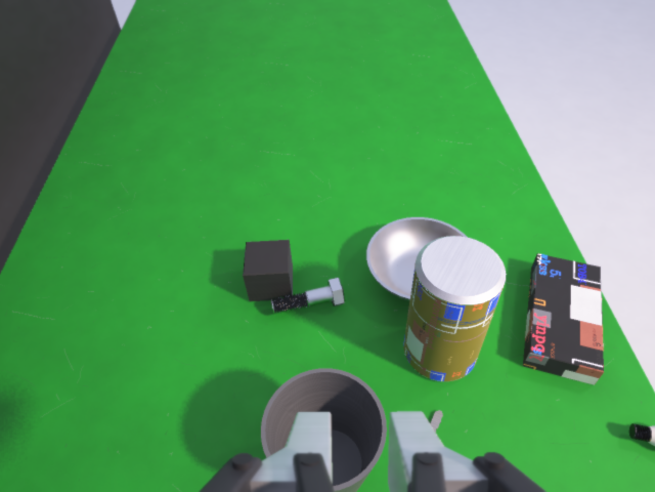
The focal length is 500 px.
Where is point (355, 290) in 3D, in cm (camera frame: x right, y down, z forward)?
(2.9, 4.5, 50.8)

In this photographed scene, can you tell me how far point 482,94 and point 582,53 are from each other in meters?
2.097

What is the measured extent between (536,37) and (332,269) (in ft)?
8.357

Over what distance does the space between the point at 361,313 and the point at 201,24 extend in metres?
0.710

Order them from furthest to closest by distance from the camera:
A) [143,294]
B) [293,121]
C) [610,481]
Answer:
[293,121] → [143,294] → [610,481]

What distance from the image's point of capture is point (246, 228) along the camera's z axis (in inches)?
22.57

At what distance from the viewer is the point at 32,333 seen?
0.488 meters

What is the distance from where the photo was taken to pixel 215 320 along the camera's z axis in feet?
1.607

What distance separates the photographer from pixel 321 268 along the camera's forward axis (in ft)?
1.736

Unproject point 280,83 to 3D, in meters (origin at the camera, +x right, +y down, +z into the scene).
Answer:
(-0.073, -0.254, 0.785)

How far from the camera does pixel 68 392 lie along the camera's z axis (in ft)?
1.459

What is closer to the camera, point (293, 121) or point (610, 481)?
point (610, 481)

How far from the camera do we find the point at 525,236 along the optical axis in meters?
0.549

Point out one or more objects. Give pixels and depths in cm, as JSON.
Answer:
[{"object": "bolt", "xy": [312, 297], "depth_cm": 48.0}, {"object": "bowl", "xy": [402, 250], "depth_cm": 53.3}, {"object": "cup", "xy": [347, 421], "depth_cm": 39.3}, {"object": "block", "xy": [268, 270], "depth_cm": 47.4}, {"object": "box", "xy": [565, 320], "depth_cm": 44.6}, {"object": "can", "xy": [451, 305], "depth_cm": 35.2}]

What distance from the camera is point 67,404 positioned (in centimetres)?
43.7

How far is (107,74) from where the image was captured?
0.823m

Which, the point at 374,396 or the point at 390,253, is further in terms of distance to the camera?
the point at 390,253

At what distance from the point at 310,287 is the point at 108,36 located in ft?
2.707
